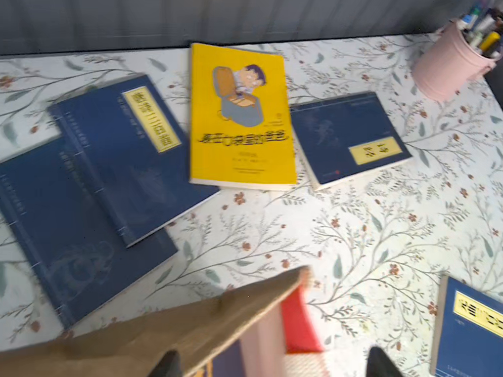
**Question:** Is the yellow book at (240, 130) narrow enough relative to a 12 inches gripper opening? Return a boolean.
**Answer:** True

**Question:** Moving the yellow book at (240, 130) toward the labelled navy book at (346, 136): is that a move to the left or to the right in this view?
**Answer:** Right

